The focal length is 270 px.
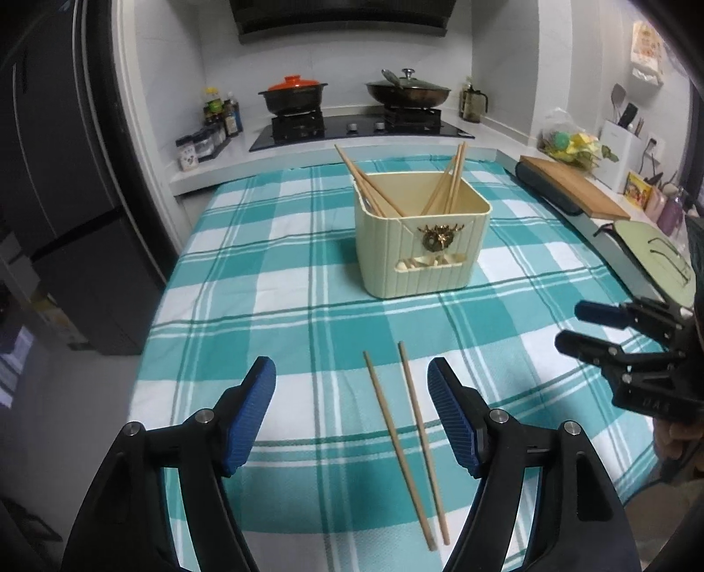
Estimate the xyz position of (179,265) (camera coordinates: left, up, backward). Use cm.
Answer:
(31.8, 4.9, -43.6)

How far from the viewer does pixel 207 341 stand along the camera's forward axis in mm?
320

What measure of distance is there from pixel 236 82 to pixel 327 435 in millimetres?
1315

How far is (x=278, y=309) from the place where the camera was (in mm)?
353

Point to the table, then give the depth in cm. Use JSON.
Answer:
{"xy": [220, 308], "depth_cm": 35.7}

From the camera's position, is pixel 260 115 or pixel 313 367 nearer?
pixel 313 367

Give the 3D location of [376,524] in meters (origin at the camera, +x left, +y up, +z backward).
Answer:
(-0.024, -0.205, -0.173)

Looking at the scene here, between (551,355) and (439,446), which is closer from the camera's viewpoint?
(439,446)

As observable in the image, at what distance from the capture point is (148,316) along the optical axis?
35.92 inches

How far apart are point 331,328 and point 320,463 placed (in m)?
0.160

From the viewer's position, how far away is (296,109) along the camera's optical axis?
30.40 inches

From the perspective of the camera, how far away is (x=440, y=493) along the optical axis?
18.8 centimetres

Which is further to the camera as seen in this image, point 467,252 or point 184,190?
point 184,190

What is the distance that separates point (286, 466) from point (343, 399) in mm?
91

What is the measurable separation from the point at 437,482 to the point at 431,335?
17.1 cm

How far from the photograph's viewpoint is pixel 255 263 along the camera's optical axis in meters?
0.422

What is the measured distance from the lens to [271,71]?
0.859 meters

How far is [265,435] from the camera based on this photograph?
23.8cm
